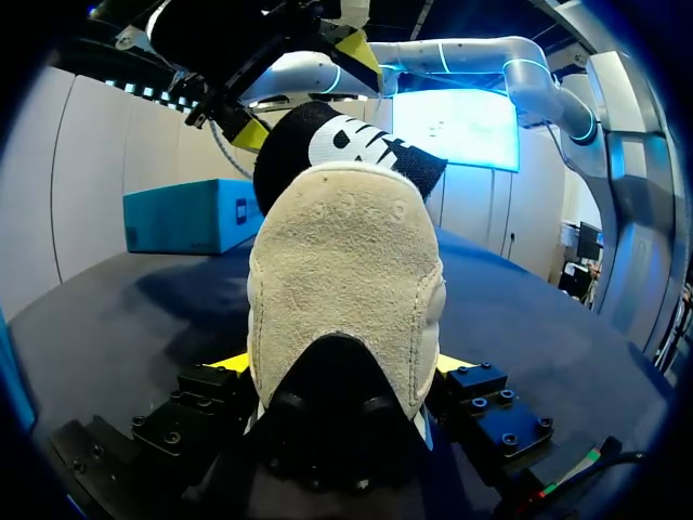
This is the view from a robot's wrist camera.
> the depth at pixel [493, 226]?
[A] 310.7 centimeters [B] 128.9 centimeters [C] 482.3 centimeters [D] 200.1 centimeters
D
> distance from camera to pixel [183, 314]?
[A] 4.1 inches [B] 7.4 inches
B
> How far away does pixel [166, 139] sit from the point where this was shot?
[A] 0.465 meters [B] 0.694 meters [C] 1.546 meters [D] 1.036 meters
C
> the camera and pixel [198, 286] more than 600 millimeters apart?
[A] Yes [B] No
B
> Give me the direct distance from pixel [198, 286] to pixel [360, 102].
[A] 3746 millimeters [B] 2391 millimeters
B
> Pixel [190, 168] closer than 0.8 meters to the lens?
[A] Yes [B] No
B
